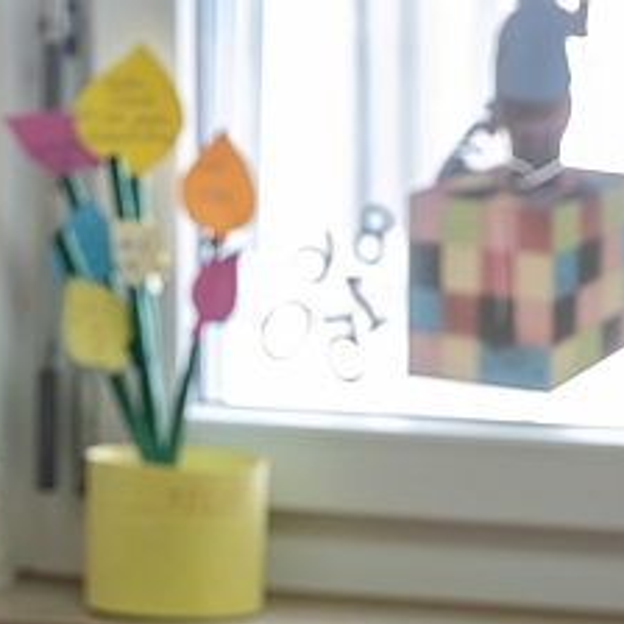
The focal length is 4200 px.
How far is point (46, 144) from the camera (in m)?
3.169
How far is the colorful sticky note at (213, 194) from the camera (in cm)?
315.7
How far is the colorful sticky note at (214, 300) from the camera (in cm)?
316.6
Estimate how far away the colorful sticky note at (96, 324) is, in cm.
317.8
